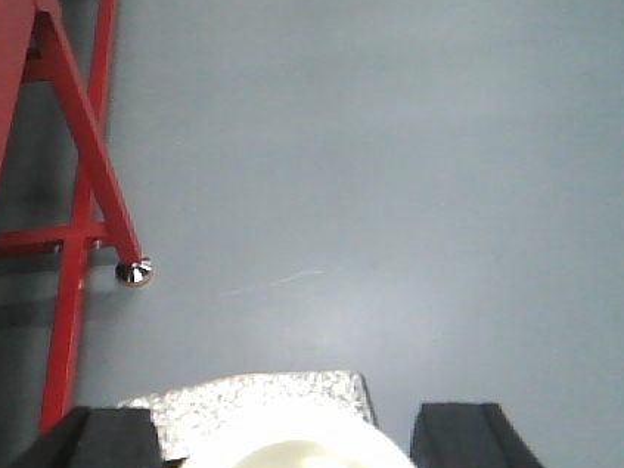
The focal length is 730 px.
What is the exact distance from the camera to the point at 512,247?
5.137 ft

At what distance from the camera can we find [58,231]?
149.2cm

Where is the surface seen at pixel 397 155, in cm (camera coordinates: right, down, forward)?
(20.2, -18.6, 174.8)

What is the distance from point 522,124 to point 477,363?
0.706 metres

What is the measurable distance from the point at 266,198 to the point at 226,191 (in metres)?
0.099

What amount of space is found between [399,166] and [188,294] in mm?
584

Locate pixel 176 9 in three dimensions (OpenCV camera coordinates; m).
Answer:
(-0.404, -0.668, 2.168)

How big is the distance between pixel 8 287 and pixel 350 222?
0.757 meters

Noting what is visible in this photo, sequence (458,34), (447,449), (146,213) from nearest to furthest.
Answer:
(447,449) < (146,213) < (458,34)

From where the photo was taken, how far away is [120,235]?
4.802ft

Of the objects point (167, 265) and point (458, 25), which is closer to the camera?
point (167, 265)

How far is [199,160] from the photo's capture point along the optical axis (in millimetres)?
1768

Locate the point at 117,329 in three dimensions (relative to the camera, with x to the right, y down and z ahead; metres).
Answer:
(-0.399, 0.196, 1.475)

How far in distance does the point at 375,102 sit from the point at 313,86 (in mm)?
174

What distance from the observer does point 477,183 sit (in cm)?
168.2

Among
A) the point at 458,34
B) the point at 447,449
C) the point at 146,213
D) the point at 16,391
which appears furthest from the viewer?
the point at 458,34

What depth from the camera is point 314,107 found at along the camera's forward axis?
6.134 feet

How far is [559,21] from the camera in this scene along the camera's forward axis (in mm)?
2048

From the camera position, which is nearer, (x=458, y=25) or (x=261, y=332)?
(x=261, y=332)

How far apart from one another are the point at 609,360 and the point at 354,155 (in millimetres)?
716

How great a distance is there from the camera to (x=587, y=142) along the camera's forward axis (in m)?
1.754

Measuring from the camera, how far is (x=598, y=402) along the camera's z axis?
4.290ft

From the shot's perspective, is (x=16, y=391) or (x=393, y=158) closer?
(x=16, y=391)
